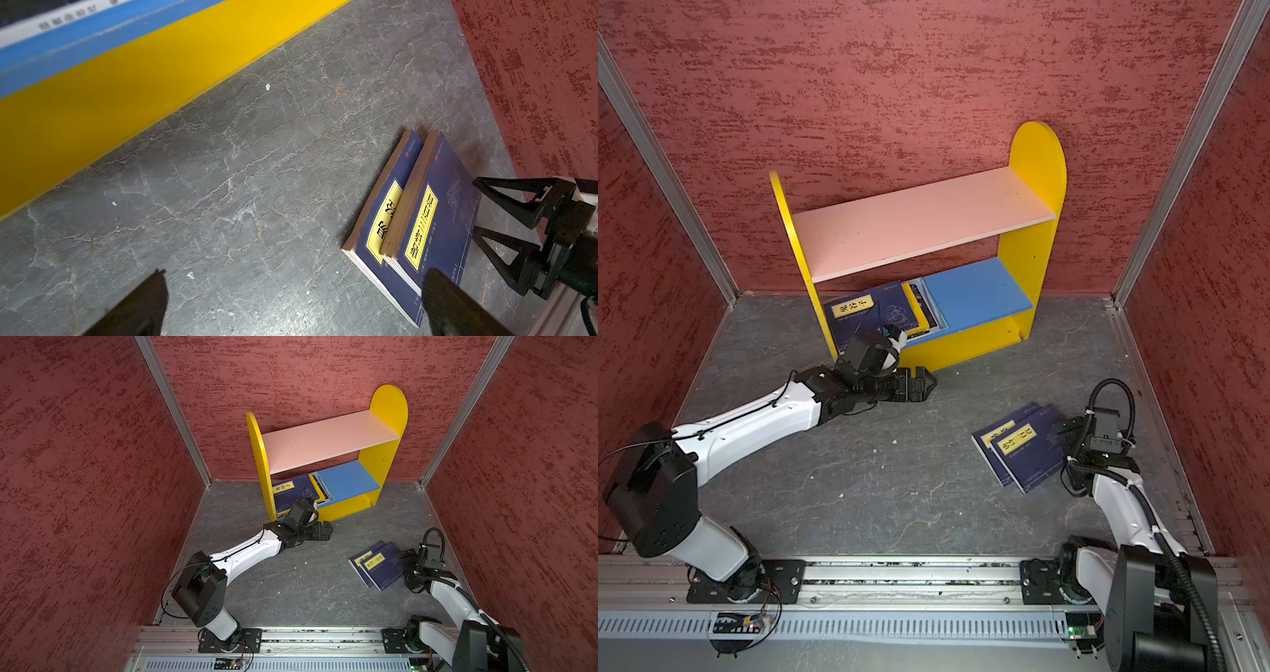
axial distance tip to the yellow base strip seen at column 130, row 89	14.7 cm
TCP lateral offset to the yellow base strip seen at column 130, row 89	left: 13.3 cm
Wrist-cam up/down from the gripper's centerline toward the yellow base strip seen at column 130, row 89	up
